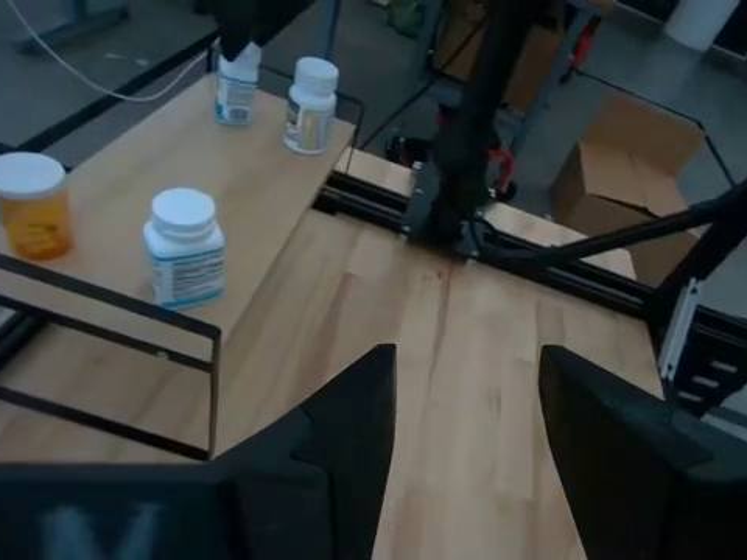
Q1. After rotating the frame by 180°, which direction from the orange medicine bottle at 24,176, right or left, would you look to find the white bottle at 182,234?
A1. Left

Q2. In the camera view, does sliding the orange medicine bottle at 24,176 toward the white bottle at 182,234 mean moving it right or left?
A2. Right

